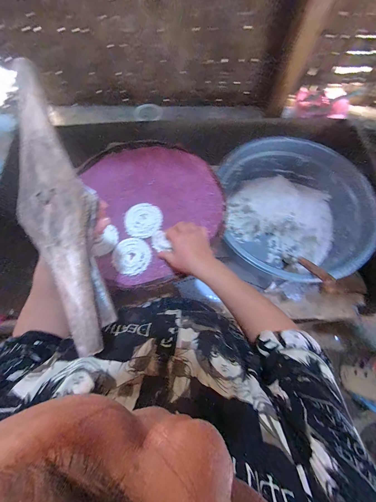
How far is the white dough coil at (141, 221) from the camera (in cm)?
49.6
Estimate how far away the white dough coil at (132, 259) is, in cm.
46.4
